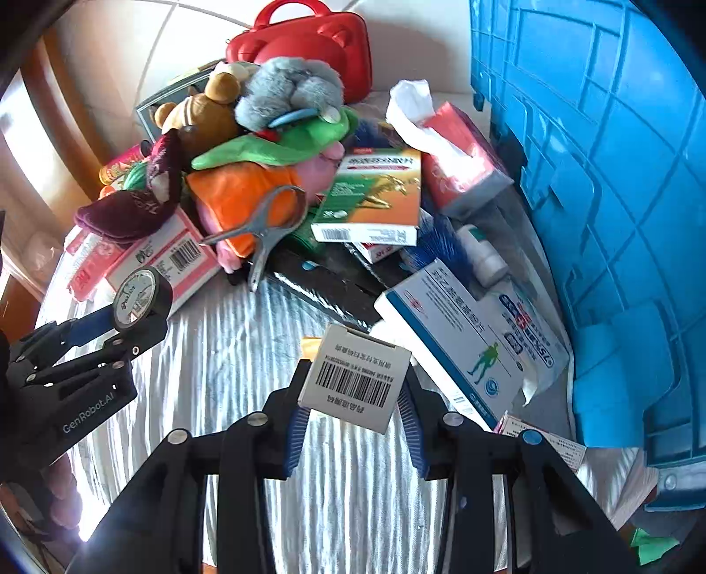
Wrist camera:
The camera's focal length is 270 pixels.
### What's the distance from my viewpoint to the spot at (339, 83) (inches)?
The distance between the lens and the spot at (339, 83) is 8.9 in.

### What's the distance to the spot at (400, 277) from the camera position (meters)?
The range from the camera to the spot at (400, 277) is 0.234 m.

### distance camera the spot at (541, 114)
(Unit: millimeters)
The depth of the spot at (541, 114) is 144 mm.

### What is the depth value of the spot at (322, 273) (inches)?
Relative to the camera, the spot at (322, 273) sits at a depth of 9.4 in.

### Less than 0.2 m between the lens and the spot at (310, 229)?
nope

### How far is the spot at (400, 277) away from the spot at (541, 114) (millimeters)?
The distance from the spot at (400, 277) to the spot at (541, 114) is 199 mm.

